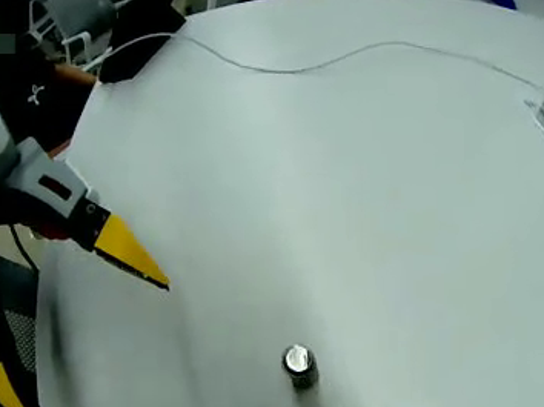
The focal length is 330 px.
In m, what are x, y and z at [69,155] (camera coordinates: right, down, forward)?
(-0.257, -0.071, 0.351)

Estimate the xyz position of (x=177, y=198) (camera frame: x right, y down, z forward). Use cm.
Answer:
(-8.2, -0.6, 27.2)

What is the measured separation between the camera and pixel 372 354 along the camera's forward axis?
0.17 meters

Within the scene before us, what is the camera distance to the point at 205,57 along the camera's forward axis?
437 mm

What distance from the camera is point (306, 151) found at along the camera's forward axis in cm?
28.5

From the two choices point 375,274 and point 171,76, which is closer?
point 375,274

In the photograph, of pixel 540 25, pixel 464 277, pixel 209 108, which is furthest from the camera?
pixel 540 25

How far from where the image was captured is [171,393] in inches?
6.92

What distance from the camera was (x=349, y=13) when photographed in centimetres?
50.5

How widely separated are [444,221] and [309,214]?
0.346 feet

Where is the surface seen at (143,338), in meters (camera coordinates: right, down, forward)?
(-0.094, 0.089, 0.201)

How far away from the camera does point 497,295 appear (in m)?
0.18

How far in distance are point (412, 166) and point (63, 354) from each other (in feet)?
1.09

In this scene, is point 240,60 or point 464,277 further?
point 240,60

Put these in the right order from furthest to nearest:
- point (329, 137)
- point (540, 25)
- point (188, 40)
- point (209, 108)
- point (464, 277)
point (540, 25) → point (188, 40) → point (209, 108) → point (329, 137) → point (464, 277)

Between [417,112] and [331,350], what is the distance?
0.836ft

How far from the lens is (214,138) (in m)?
0.31

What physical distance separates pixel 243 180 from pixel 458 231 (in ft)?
0.59

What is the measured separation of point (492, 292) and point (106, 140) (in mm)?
416

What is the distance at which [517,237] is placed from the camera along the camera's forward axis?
8.17 inches

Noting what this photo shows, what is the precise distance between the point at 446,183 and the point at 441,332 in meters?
0.13

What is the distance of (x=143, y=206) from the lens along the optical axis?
27.4 cm
